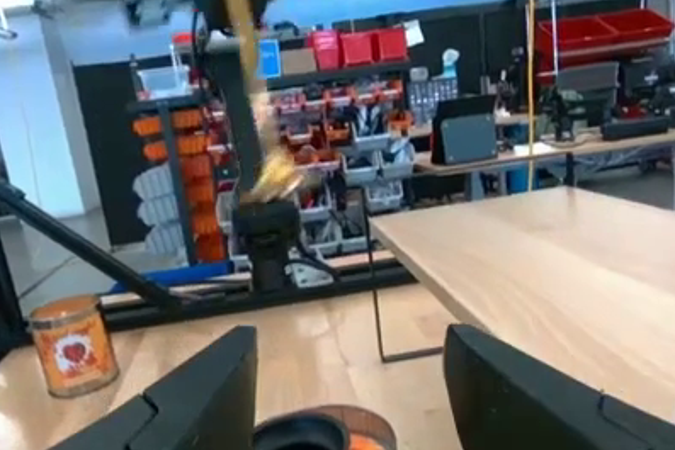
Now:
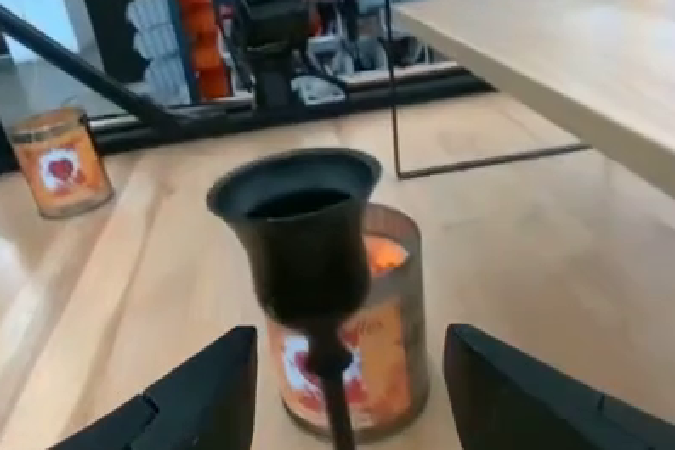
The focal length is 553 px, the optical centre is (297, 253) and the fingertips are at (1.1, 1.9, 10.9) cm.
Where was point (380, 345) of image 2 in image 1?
out of view
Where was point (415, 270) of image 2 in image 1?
out of view
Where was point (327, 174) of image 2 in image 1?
[315, 431]
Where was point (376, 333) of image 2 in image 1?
out of view
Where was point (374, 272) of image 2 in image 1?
out of view
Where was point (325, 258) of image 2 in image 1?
out of view
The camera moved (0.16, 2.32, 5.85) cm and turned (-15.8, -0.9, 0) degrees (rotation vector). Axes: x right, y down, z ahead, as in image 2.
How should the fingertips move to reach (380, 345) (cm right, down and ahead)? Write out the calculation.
In image 1: out of view, so can't triangulate
Depth ≈ 23.4 cm
Right of the camera = (x − centre x) × depth / focal length = (380 − 297) × 23.4 / 553 = 3.5 cm
Down from the camera = (y − centre y) × depth / focal length = (345 − 253) × 23.4 / 553 = 3.9 cm
Offset = (right, down, depth) − fingertips = (3.5, 3.9, 23.4) − (1.1, 1.9, 10.9) = (2.4, 2.0, 12.5) cm
Is that point where the fingertips would close? no
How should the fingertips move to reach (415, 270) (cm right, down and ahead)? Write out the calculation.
In image 1: out of view, so can't triangulate
Depth ≈ 23.7 cm
Right of the camera = (x − centre x) × depth / focal length = (415 − 297) × 23.7 / 553 = 5.1 cm
Down from the camera = (y − centre y) × depth / focal length = (270 − 253) × 23.7 / 553 = 0.7 cm
Offset = (right, down, depth) − fingertips = (5.1, 0.7, 23.7) − (1.1, 1.9, 10.9) = (4.0, -1.2, 12.8) cm
Is that point where the fingertips would close? no
